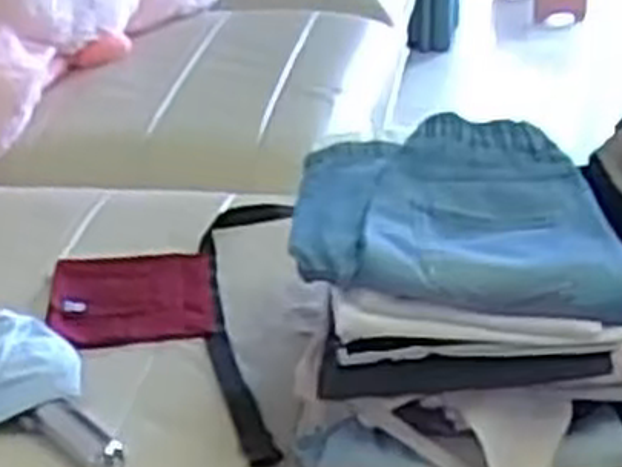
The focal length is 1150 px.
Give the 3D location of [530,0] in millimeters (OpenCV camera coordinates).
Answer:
(547, -580, 2891)

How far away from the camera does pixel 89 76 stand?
184.7cm

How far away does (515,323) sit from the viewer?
3.052 feet

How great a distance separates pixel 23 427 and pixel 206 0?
3.896 feet

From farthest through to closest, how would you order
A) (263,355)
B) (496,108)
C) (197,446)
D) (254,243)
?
(496,108) → (254,243) → (263,355) → (197,446)

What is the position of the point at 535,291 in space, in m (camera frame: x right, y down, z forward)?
(0.178, 0.046, 0.921)

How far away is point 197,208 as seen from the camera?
4.713 ft

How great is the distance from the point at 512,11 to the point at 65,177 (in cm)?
162.6

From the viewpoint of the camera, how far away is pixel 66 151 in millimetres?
1533

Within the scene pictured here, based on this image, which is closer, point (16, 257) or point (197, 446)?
point (197, 446)

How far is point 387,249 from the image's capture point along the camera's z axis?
0.94 m

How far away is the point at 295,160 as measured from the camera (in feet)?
5.49

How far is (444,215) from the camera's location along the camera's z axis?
989mm

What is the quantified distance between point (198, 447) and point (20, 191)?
60.6 centimetres

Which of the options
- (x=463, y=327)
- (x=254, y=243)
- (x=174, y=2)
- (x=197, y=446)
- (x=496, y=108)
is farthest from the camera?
(x=496, y=108)

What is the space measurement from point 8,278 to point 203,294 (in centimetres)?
26.9

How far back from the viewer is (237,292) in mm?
1284

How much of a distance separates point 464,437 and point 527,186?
0.748 feet

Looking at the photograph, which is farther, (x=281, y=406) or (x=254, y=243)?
(x=254, y=243)

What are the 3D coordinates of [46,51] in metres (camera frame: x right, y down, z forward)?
(-0.392, -0.270, 1.700)

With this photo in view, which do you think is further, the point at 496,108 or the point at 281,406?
the point at 496,108

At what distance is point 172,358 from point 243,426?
0.12 m

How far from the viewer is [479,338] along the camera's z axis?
0.94 metres
